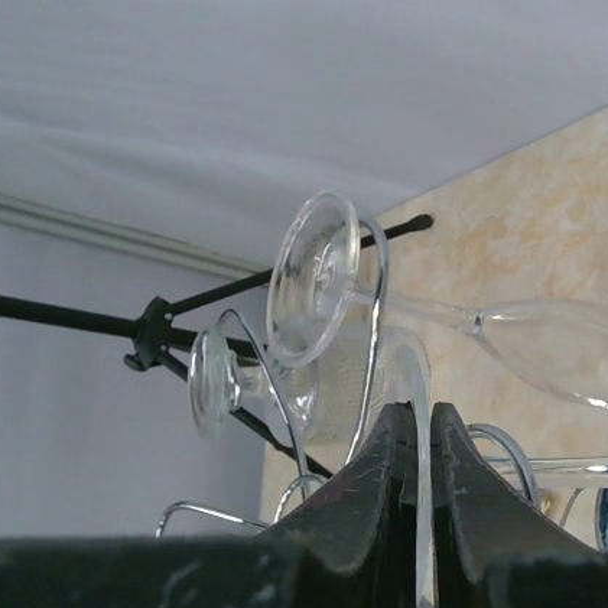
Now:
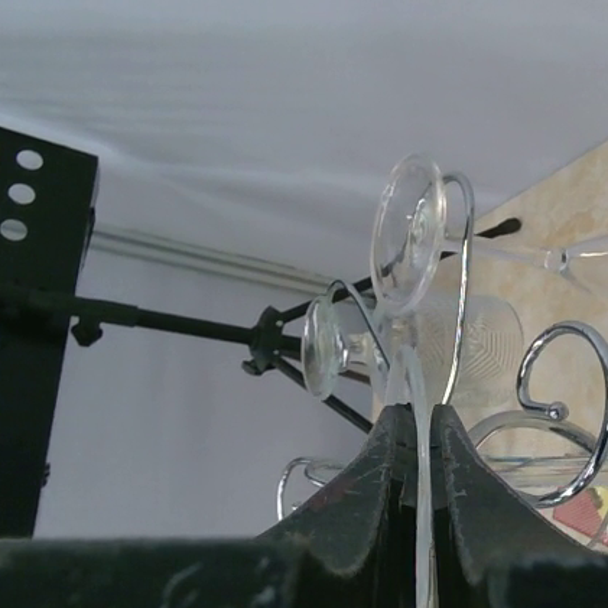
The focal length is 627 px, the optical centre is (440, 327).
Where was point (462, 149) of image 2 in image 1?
[376, 140]
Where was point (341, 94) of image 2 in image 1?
[246, 72]
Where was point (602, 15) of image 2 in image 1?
[530, 22]
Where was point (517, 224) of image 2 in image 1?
[429, 221]
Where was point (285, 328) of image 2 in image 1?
[174, 321]
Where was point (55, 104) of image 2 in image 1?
out of view
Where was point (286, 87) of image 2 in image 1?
[184, 58]
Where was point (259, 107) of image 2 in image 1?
[151, 76]
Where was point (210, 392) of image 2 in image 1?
[87, 376]
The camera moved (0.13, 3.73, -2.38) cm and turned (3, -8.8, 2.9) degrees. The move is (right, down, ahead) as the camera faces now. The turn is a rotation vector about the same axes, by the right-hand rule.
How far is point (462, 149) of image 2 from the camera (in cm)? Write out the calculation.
Same point in image 1: (376, 140)
Lens distortion: small
Without the rotation = (376, 140) rotated by (-3, 8.8, -2.9) degrees = (464, 177)
Shift in y = 177 - 149 = 28 px
Pixels from centre = 177 - 327 = -150 px
Depth = (focal length * move down - pixels from centre * move ahead) / shift = (627 * 3.73 - (-150) * (-2.38)) / 28 = (2338.71 - 357) / 28 = 1981.71 / 28 = 70.8 cm
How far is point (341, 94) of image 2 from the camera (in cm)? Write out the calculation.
Same point in image 1: (246, 72)
Lens distortion: small
Without the rotation = (246, 72) rotated by (-3, 8.8, -2.9) degrees = (339, 125)
Shift in y = 125 - 94 = 31 px
Pixels from centre = 125 - 327 = -202 px
Depth = (focal length * move down - pixels from centre * move ahead) / shift = (627 * 3.73 - (-202) * (-2.38)) / 31 = (2338.71 - 480.76) / 31 = 1857.95 / 31 = 59.9 cm
